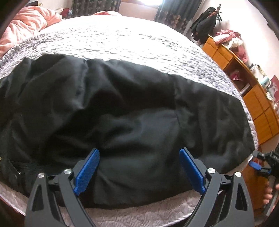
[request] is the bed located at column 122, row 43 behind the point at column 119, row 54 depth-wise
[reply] Yep.
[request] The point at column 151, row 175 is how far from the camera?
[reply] 11.7cm.
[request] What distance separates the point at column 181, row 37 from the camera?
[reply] 67.7cm.
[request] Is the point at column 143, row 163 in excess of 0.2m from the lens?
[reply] Nope.
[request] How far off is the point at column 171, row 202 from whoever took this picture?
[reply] 11.6cm.
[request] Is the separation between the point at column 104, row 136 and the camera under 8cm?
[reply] Nope.
